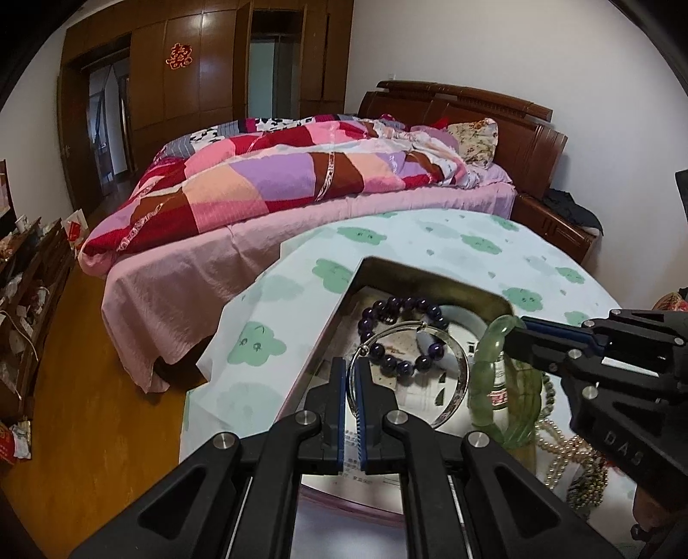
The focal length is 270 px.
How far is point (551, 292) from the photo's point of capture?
29.5 cm

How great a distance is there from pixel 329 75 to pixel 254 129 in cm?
184.7

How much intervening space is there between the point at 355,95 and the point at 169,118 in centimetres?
218.0

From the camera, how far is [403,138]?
4.141 feet

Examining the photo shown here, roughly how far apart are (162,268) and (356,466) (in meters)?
0.651

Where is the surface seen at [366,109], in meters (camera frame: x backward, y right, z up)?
(-2.194, 0.197, 1.903)

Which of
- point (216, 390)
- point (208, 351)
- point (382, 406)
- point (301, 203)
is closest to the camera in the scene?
point (382, 406)

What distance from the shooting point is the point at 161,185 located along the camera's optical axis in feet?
2.411

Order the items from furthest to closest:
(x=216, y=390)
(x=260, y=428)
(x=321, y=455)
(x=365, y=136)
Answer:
(x=365, y=136), (x=216, y=390), (x=260, y=428), (x=321, y=455)

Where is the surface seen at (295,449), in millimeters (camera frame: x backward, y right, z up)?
(-65, -15, -43)

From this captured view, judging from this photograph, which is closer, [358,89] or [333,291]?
[333,291]

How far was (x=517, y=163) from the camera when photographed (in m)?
1.209

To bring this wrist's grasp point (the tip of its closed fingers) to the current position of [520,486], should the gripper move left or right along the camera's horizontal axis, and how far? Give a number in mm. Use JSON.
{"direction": "right", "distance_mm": 46}

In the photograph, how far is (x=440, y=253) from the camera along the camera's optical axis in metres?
0.339

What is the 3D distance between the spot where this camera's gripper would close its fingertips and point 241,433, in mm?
91

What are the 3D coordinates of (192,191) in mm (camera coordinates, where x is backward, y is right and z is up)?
(-607, -431, 294)

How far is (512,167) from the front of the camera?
4.079 feet

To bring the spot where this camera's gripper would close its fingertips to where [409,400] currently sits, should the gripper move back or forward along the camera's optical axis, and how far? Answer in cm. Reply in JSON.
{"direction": "forward", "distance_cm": 4.7}

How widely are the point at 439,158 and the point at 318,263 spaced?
3.638ft

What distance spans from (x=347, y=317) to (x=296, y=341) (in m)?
0.052

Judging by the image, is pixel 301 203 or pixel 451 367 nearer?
pixel 451 367

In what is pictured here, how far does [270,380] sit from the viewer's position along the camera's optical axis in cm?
18.0

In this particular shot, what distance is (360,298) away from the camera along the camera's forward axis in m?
0.253

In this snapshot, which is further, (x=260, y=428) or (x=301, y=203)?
(x=301, y=203)

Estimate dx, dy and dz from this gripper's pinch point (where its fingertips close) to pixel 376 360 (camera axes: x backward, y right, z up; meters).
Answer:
(-0.067, 0.023, -0.015)

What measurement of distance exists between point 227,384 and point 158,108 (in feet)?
10.210

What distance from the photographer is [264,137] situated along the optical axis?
0.865m
